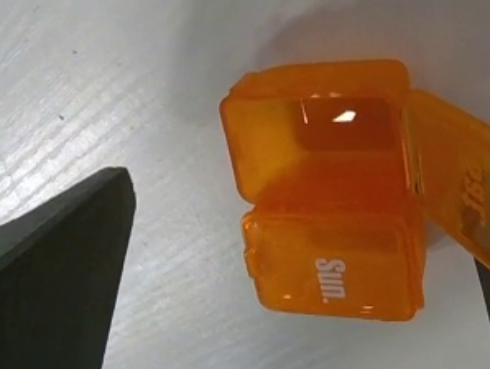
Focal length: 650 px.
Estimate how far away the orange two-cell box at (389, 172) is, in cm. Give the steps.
True span ~ 5.4 cm
Opposite edges: (381, 62), (401, 318)
Span in the image = sqrt((401 - 381)**2 + (318 - 62)**2) = 257 px
Depth = focal length * true span / span in the image = 650 * 5.4 / 257 = 13.7 cm
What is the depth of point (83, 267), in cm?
11.7
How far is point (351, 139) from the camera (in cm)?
13.5
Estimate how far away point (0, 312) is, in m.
0.086
